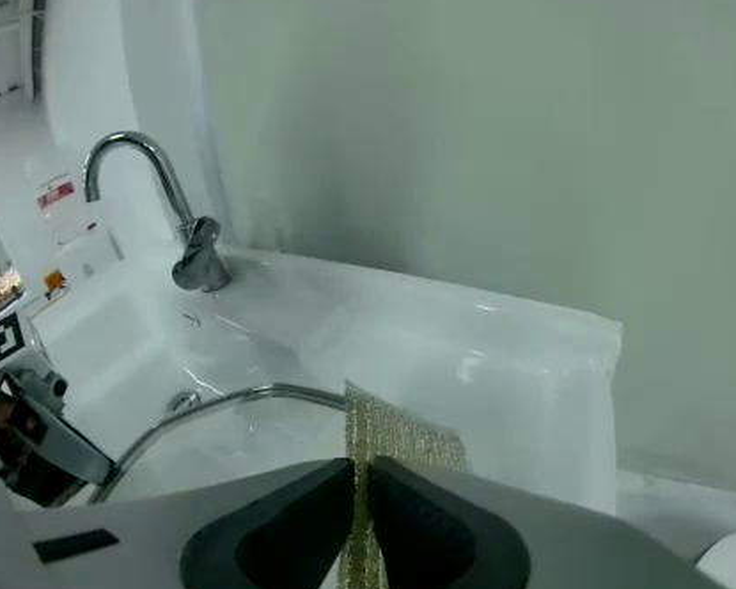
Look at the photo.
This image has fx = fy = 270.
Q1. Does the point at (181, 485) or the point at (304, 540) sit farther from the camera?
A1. The point at (181, 485) is deeper.

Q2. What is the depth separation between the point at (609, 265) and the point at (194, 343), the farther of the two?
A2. By about 0.120 m.

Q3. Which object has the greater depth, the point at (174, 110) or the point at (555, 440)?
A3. The point at (174, 110) is the more distant one.

